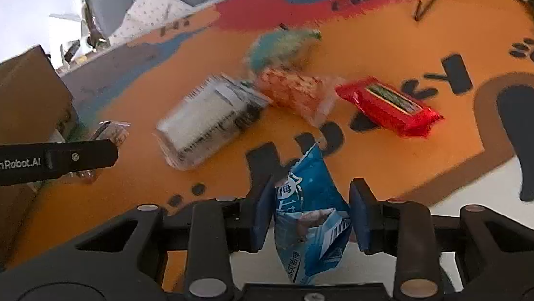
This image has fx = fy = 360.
If we cropped this photo down to only its left half, would the part of the cardboard box seen at x=15, y=102 still be in it? Answer in JSON. -> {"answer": "yes"}
Would the test x > width / 2 evaluate to true for the cardboard box seen at x=15, y=102? Answer in JSON. -> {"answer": "no"}
In an upside-down mirrored copy of this picture, flipped only top to bottom, which half holds the red-orange packet seen at x=388, y=107: right or left? Answer in JSON. -> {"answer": "right"}
